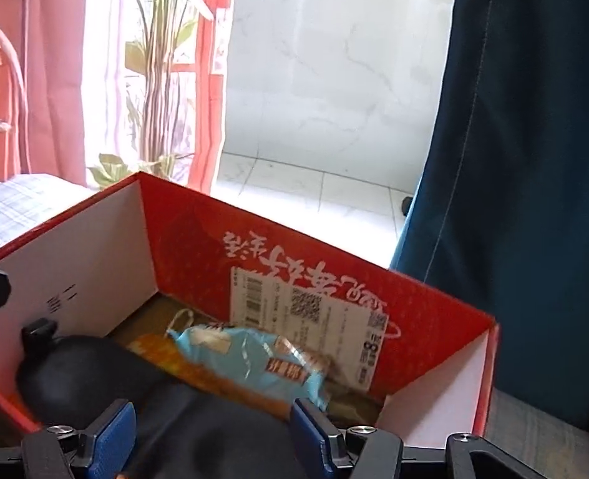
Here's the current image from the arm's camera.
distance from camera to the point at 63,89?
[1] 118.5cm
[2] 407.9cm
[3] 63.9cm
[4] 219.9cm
[3]
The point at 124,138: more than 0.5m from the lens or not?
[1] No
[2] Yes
[2]
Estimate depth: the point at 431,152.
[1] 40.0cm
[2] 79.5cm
[1]
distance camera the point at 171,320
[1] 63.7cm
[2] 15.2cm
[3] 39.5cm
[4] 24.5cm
[3]
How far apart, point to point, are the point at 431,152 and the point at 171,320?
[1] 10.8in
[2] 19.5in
[1]
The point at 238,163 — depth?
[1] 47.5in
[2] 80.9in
[2]
